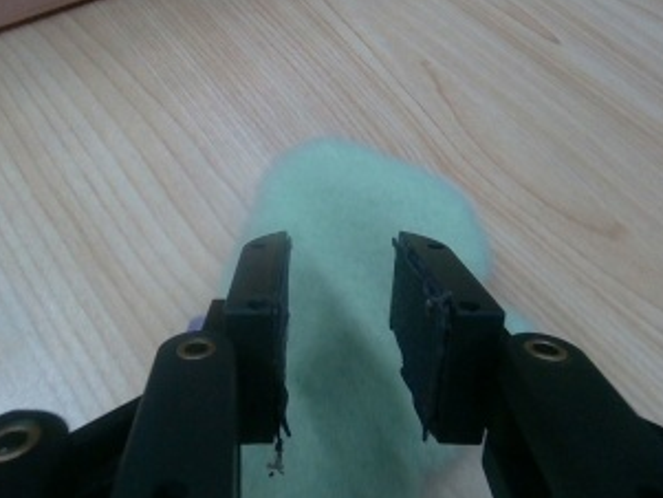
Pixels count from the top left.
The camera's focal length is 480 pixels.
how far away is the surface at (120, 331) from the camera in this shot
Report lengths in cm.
About 13.4 centimetres
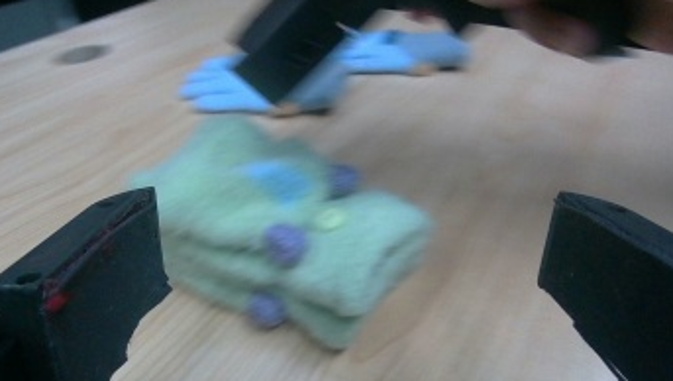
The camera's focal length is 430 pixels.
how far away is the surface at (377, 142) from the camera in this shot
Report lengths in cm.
About 27.1 centimetres
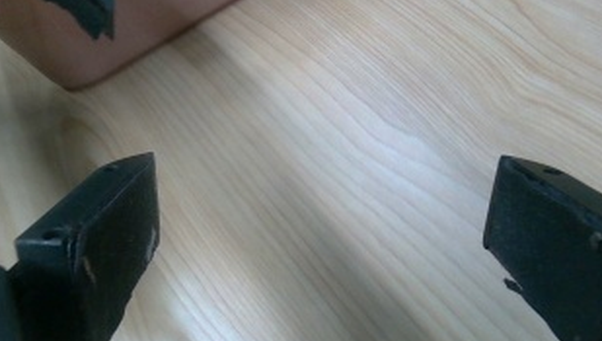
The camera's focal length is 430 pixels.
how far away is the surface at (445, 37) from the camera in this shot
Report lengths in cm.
About 21.4 centimetres
